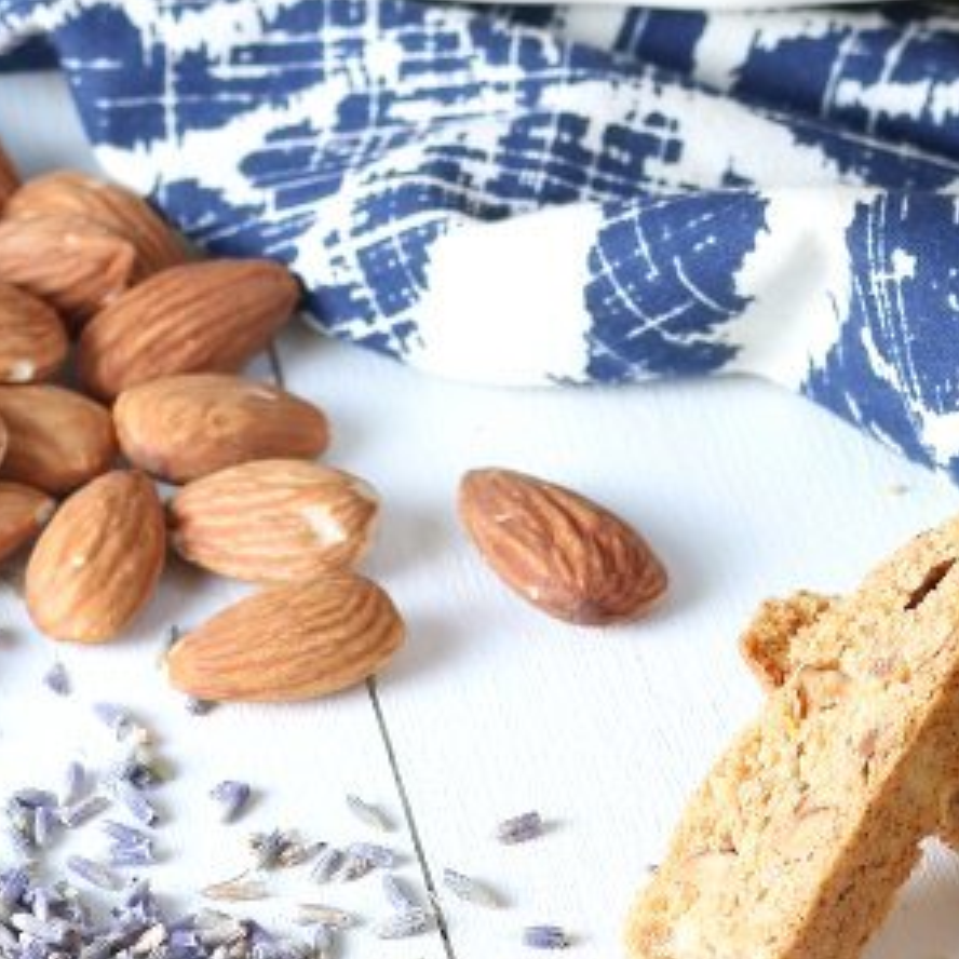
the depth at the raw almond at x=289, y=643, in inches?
23.5

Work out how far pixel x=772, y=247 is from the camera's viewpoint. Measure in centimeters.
61.8

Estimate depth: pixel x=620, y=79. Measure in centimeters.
64.6

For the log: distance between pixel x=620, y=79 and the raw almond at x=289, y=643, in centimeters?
7.6

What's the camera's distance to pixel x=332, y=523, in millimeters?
605

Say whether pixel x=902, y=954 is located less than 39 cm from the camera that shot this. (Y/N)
N.

